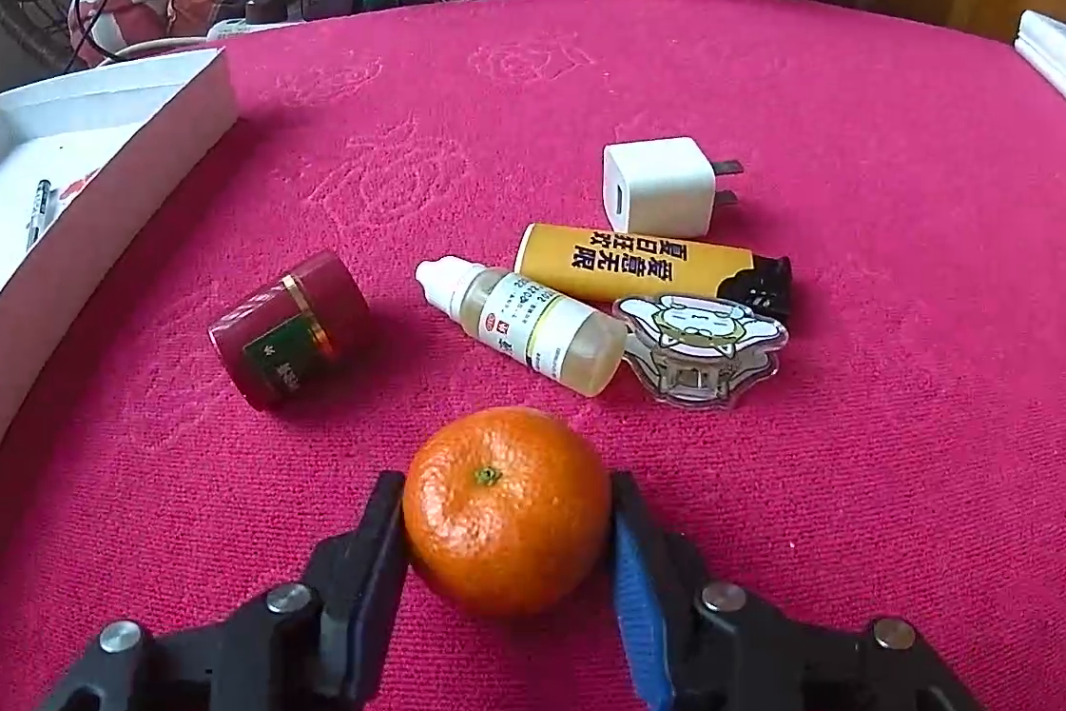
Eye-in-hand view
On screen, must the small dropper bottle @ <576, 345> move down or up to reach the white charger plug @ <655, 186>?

Up.

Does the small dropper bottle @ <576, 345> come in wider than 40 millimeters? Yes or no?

No.

